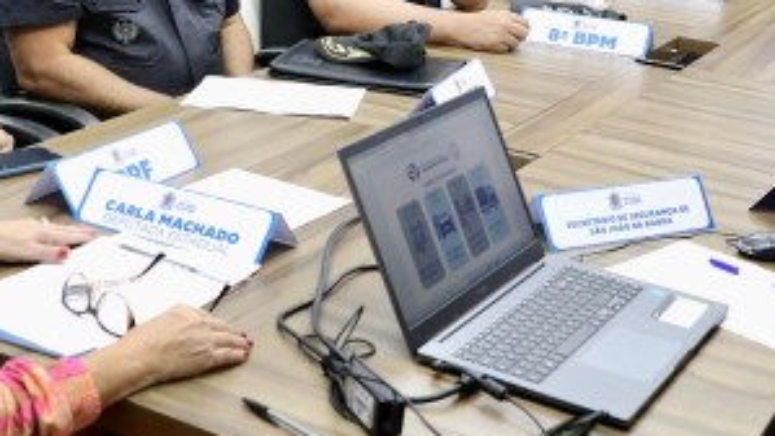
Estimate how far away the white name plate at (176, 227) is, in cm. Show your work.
Edges: (91, 182), (265, 255)
Real size ≈ 24.1 cm
Size in the image = √((265 - 91)² + (255 - 182)²) = 189 px
Focal length ≈ 1350 px
Depth = focal length × real size / size in the image = 1350 × 24.1 / 189 = 172.1 cm
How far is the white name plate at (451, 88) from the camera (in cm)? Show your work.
Edges: (415, 106), (496, 94)
Real size ≈ 14.8 cm
Size in the image = √((496 - 415)² + (106 - 94)²) = 82 px
Depth = focal length × real size / size in the image = 1350 × 14.8 / 82 = 243.7 cm
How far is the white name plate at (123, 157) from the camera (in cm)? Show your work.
Edges: (28, 200), (191, 143)
Real size ≈ 24.9 cm
Size in the image = √((191 - 28)² + (200 - 143)²) = 173 px
Depth = focal length × real size / size in the image = 1350 × 24.9 / 173 = 194.3 cm
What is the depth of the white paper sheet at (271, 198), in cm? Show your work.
Edges: (196, 180), (331, 215)
Real size ≈ 20.0 cm
Size in the image = √((331 - 196)² + (215 - 180)²) = 139 px
Depth = focal length × real size / size in the image = 1350 × 20.0 / 139 = 194.2 cm
